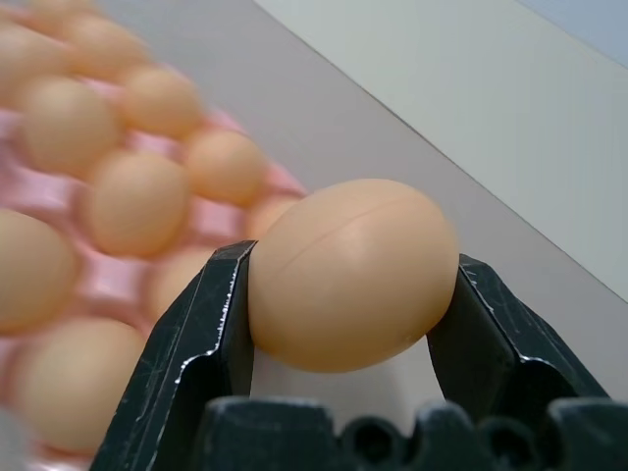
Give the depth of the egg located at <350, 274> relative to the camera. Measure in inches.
3
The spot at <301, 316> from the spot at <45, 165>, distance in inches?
5
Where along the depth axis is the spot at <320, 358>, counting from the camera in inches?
3
